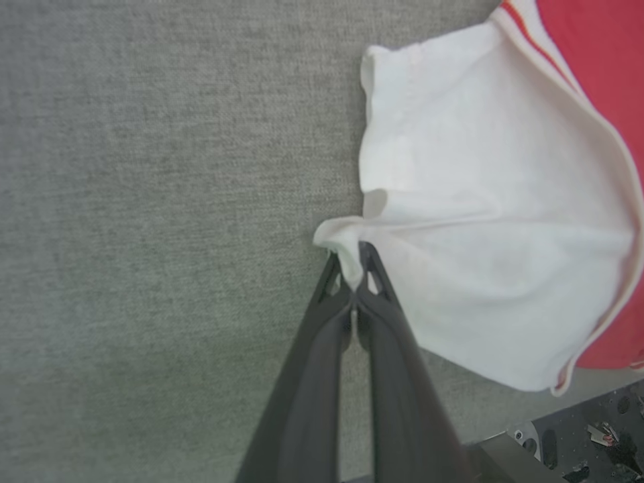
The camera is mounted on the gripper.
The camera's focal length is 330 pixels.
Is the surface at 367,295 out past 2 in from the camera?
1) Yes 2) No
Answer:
1
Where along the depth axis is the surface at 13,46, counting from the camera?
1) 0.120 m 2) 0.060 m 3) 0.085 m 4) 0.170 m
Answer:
3
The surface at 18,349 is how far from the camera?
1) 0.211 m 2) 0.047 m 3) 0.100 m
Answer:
3
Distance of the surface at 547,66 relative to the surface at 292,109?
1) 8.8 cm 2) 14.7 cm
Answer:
1
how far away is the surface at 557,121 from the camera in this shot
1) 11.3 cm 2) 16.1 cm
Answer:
1
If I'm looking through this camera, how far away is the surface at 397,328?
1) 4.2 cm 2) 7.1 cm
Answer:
2
